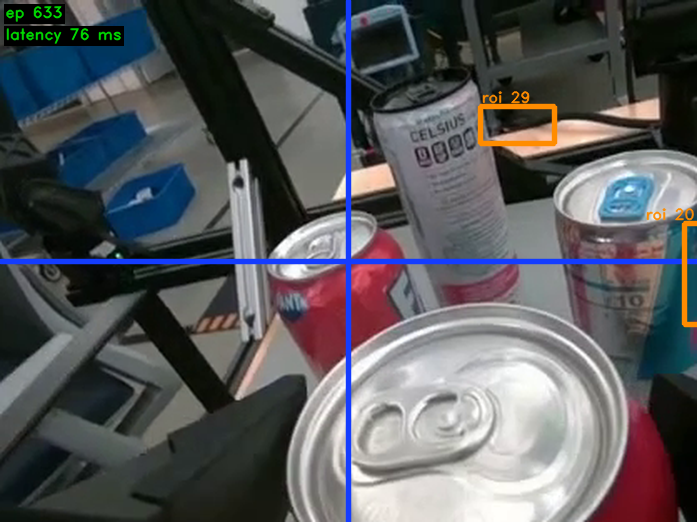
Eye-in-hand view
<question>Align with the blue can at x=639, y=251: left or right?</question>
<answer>Right.</answer>
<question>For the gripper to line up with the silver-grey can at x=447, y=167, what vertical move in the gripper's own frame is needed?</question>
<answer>2.4cm up.</answer>
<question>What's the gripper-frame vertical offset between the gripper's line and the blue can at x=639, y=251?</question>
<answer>1.1cm up.</answer>
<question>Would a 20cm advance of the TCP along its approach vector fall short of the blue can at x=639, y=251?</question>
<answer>Nope.</answer>
